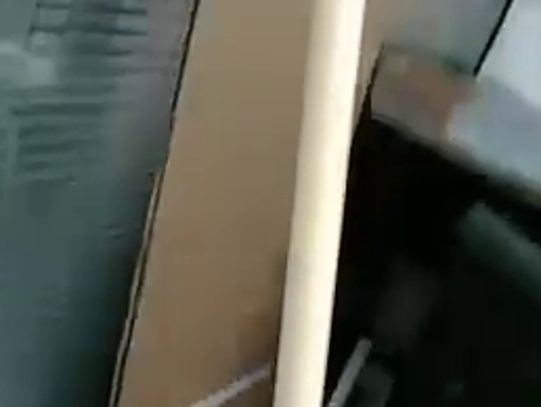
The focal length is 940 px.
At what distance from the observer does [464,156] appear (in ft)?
4.98

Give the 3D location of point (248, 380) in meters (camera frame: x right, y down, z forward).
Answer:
(-0.035, 0.274, 1.450)

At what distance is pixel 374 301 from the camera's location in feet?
5.70

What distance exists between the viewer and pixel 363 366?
5.827 feet

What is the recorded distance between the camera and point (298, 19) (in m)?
1.16

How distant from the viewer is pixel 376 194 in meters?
1.68

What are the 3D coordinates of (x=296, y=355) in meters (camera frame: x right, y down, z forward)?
(0.004, 0.022, 0.133)

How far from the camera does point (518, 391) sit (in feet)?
1.81

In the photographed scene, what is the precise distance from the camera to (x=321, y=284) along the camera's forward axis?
5.26 inches

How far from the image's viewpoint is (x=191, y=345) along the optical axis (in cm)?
127.6

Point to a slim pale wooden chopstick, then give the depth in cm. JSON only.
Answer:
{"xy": [326, 133], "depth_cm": 13.1}
